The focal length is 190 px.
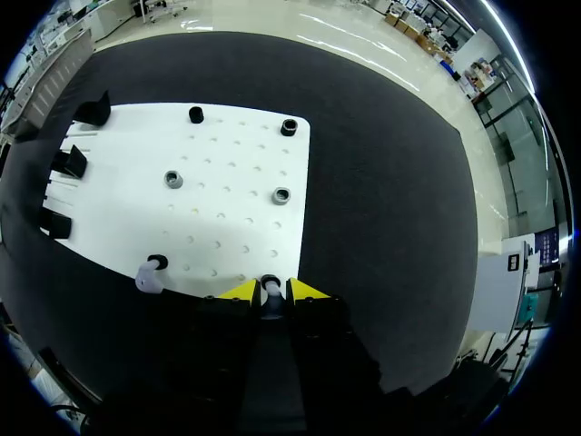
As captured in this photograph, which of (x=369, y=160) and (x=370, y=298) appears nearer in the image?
(x=370, y=298)

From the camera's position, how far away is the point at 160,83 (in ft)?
0.486

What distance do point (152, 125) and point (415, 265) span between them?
295 mm

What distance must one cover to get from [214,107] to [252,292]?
15.6cm

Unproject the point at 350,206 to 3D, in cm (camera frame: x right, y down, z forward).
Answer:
(6.1, -0.5, 15.7)

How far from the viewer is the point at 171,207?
12.7 cm

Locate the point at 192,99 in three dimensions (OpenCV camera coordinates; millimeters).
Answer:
(-86, -110, 150)

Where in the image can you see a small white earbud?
(270, 294)

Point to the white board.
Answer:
(227, 154)

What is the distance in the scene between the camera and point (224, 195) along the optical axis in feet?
0.449

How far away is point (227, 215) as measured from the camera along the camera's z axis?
135 mm

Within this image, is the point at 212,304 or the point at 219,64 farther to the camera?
the point at 219,64

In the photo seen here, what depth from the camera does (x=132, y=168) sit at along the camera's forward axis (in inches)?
4.92

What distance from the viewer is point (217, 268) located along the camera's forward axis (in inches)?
4.96

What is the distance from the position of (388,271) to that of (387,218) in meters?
0.050

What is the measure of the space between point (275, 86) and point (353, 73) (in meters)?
0.133

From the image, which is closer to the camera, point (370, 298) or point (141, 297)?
point (141, 297)

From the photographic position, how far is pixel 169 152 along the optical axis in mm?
134

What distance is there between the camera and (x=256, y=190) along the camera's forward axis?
0.143 meters
